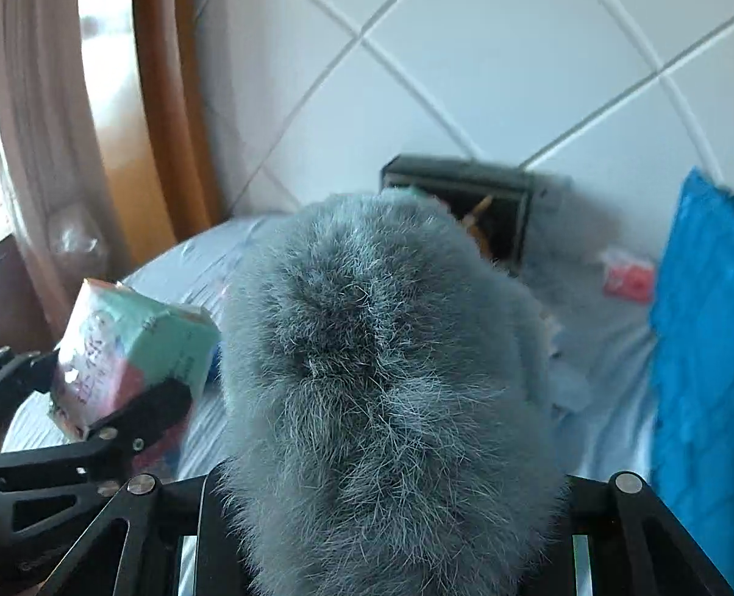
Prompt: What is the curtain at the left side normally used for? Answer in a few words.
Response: Covering a window

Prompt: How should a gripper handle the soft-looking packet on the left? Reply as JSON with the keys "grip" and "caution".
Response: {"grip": "light and steady, across its sides", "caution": "avoid squeezing hard enough to crush or tear the wrapper"}

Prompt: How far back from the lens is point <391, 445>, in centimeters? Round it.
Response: 6

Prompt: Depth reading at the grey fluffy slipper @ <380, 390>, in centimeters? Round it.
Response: 7

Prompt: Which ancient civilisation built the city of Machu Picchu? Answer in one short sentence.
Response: Machu Picchu was built by the Inca.

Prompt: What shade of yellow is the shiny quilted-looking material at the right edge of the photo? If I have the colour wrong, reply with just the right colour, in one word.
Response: Blue

